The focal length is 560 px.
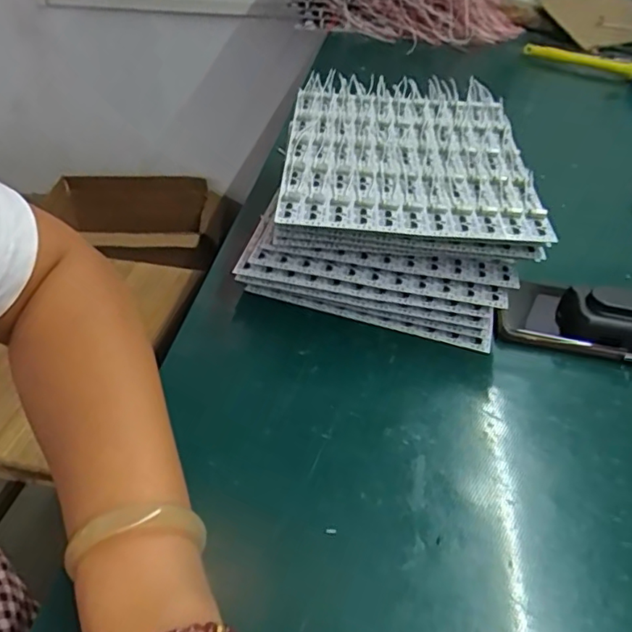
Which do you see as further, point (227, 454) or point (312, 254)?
point (312, 254)

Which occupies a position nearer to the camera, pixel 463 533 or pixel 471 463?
pixel 463 533

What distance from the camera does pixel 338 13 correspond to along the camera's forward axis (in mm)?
1076

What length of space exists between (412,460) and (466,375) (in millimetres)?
93

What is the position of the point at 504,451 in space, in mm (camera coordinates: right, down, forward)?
(119, 85, 355)

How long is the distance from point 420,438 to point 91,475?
0.651 feet

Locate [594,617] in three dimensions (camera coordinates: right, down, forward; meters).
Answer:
(0.139, 0.151, 0.281)

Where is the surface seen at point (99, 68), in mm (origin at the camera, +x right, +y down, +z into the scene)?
(-562, -643, 1462)

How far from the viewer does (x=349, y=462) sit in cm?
34.4

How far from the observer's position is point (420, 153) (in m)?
0.48

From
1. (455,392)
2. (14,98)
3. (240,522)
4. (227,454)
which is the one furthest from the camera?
(14,98)

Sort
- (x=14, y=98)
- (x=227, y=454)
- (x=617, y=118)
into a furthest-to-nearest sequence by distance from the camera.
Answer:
1. (x=14, y=98)
2. (x=617, y=118)
3. (x=227, y=454)

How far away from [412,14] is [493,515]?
3.114ft

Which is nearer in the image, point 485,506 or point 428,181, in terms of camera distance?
point 485,506

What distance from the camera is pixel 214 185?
1.57m

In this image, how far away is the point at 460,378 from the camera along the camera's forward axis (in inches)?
15.93

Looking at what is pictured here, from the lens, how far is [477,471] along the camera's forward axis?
0.34 metres

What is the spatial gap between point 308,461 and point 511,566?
12.5 centimetres

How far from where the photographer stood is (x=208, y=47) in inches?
52.95

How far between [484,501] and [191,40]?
134.4 centimetres

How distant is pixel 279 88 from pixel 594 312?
104.8 centimetres

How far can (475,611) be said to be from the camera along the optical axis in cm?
28.1

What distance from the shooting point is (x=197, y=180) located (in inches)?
62.21
